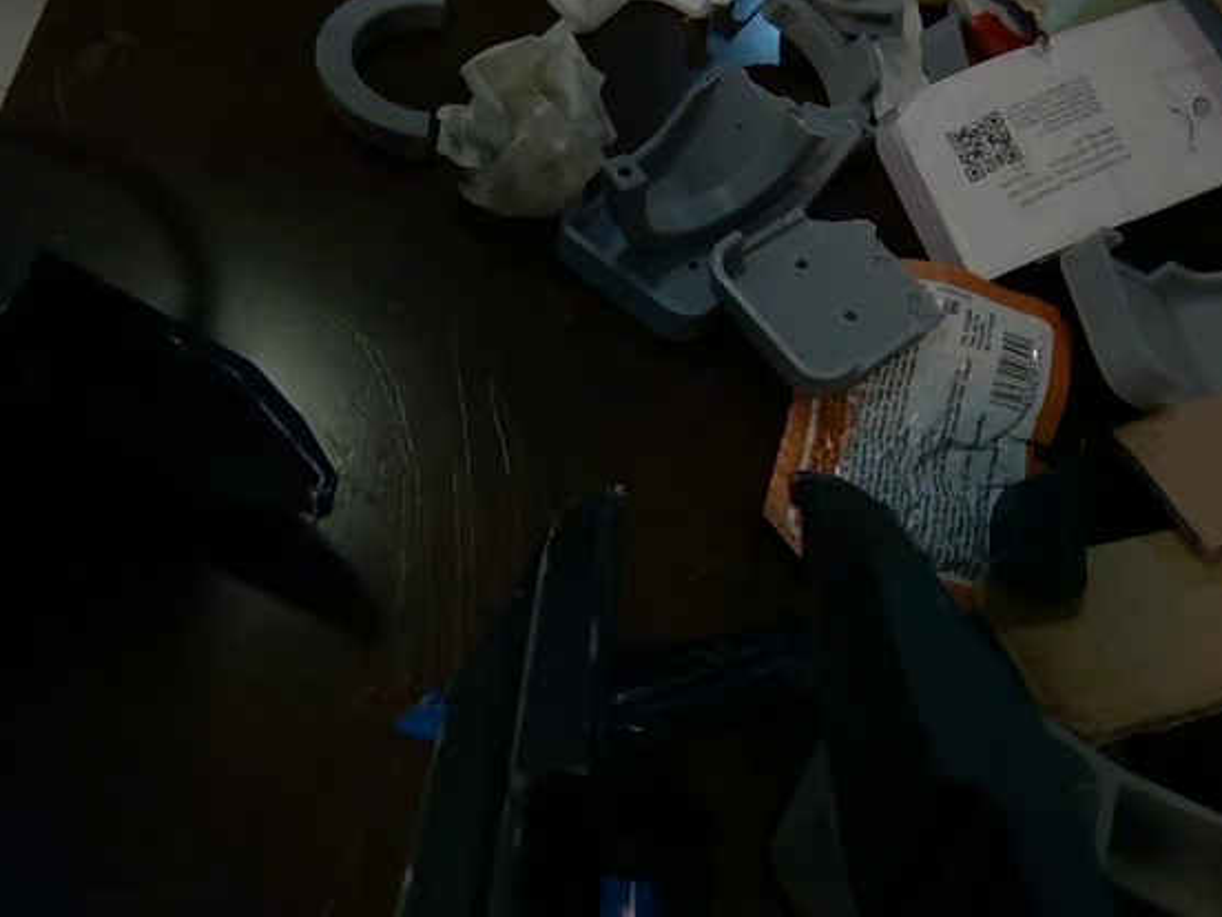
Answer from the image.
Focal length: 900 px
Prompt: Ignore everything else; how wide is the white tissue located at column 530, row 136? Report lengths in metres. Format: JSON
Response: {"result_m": 0.040}

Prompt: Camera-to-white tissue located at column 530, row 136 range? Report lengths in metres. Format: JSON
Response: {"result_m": 0.216}

